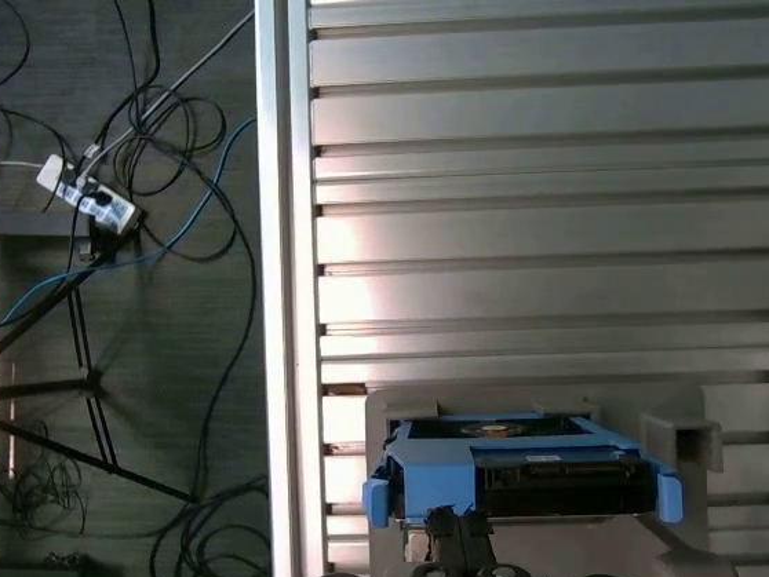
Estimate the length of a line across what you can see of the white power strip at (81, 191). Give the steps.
Actual size ≈ 23.2 cm
Edges: (44, 167), (133, 225)
Size in the image = √((133 − 44)² + (225 − 167)²) = 106 px
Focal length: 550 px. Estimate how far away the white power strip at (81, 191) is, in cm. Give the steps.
Distance = focal length × actual size / size in the image = 550 × 23.2 / 106 = 120.4 cm
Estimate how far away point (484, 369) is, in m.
0.35
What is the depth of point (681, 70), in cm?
35.1
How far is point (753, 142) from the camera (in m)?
0.35
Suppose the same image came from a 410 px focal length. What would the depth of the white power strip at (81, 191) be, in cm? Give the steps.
Distance = focal length × actual size / size in the image = 410 × 23.2 / 106 = 89.7 cm
